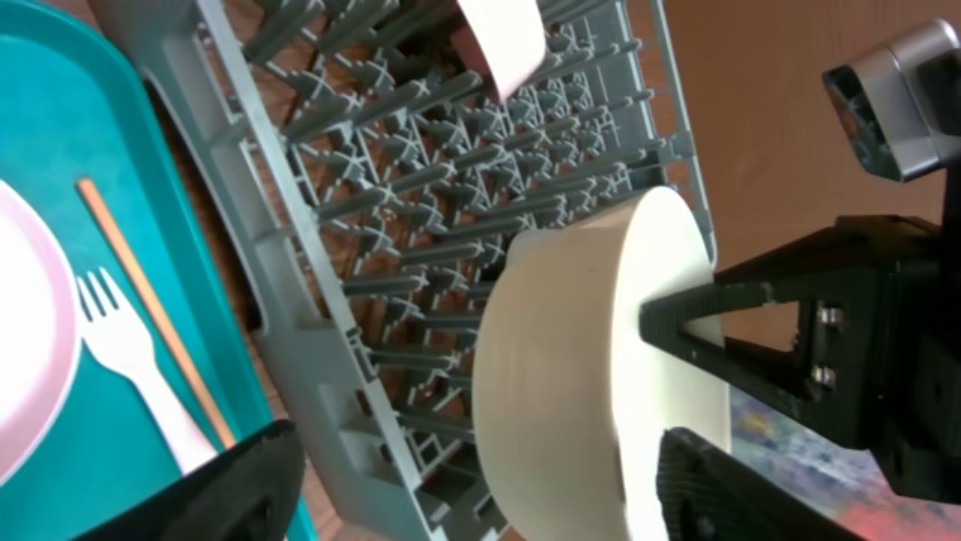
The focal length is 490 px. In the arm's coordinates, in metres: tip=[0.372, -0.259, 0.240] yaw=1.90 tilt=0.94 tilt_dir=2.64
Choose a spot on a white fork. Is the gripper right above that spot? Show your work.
White fork: at (117, 338)
Where the gripper would land: (165, 367)
Gap right in the image ≈ -0.024 m
Gap up in the image ≈ 0.017 m
Image right, in the arm's axes = (cos(yaw), sin(yaw)) = (cos(1.90), sin(1.90)) = (-0.323, 0.946)
Image up, in the arm's axes = (-sin(yaw), cos(yaw)) = (-0.946, -0.323)
Move = gap right × image right + gap up × image up = -0.024 × (-0.323, 0.946) + 0.017 × (-0.946, -0.323) = (-0.008, -0.028) m
Goal = tip + move = (0.372, -0.259) + (-0.008, -0.028) = (0.364, -0.287) m
Distance to move = √((-0.008)² + (-0.028)²) = 0.029 m
Lined up (within 0.02 m)? 0.029 ≥ 0.02, so no
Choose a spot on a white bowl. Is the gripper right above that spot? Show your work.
White bowl: at (581, 392)
Where the gripper would land: (165, 367)
Gap right in the image ≈ 0.052 m
Gap up in the image ≈ 0.004 m
Image right, in the arm's axes = (cos(yaw), sin(yaw)) = (cos(1.90), sin(1.90)) = (-0.323, 0.946)
Image up, in the arm's axes = (-sin(yaw), cos(yaw)) = (-0.946, -0.323)
Move = gap right × image right + gap up × image up = 0.052 × (-0.323, 0.946) + 0.004 × (-0.946, -0.323) = (-0.021, 0.048) m
Goal = tip + move = (0.372, -0.259) + (-0.021, 0.048) = (0.351, -0.211) m
Distance to move = √((-0.021)² + 0.048²) = 0.052 m
Lined up (within 0.02 m)? 0.052 ≥ 0.02, so no
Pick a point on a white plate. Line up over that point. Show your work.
White plate: at (38, 293)
Where the gripper would land: (165, 367)
Gap right in the image ≈ -0.056 m
Gap up in the image ≈ 0.037 m
Image right, in the arm's axes = (cos(yaw), sin(yaw)) = (cos(1.90), sin(1.90)) = (-0.323, 0.946)
Image up, in the arm's axes = (-sin(yaw), cos(yaw)) = (-0.946, -0.323)
Move = gap right × image right + gap up × image up = -0.056 × (-0.323, 0.946) + 0.037 × (-0.946, -0.323) = (-0.017, -0.065) m
Goal = tip + move = (0.372, -0.259) + (-0.017, -0.065) = (0.355, -0.324) m
Distance to move = √((-0.017)² + (-0.065)²) = 0.067 m
Lined up already (within 0.02 m)? 0.067 ≥ 0.02, so no
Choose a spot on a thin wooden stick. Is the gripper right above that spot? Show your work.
Thin wooden stick: at (87, 190)
Where the gripper would land: (165, 367)
Gap right in the image ≈ -0.042 m
Gap up in the image ≈ 0.090 m
Image right, in the arm's axes = (cos(yaw), sin(yaw)) = (cos(1.90), sin(1.90)) = (-0.323, 0.946)
Image up, in the arm's axes = (-sin(yaw), cos(yaw)) = (-0.946, -0.323)
Move = gap right × image right + gap up × image up = -0.042 × (-0.323, 0.946) + 0.090 × (-0.946, -0.323) = (-0.072, -0.069) m
Goal = tip + move = (0.372, -0.259) + (-0.072, -0.069) = (0.300, -0.328) m
Distance to move = √((-0.072)² + (-0.069)²) = 0.100 m
Lined up (within 0.02 m)? 0.100 ≥ 0.02, so no
